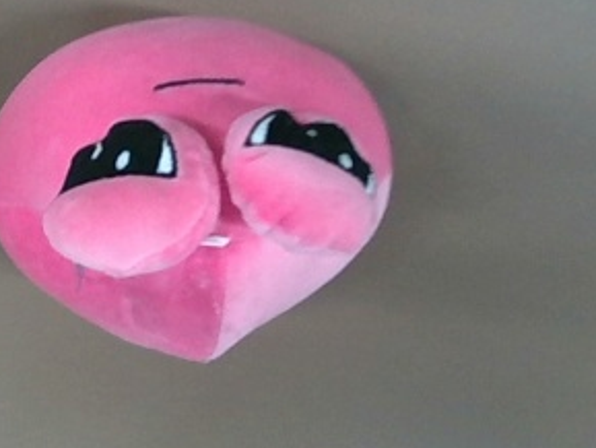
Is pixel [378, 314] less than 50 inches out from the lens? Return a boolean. true
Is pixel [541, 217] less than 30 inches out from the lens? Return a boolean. true
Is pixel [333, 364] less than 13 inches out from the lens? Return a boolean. false
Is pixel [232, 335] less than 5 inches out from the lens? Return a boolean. false
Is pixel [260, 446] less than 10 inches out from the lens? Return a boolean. false
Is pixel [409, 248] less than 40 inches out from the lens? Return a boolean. true
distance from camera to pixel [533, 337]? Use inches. 20.8 inches
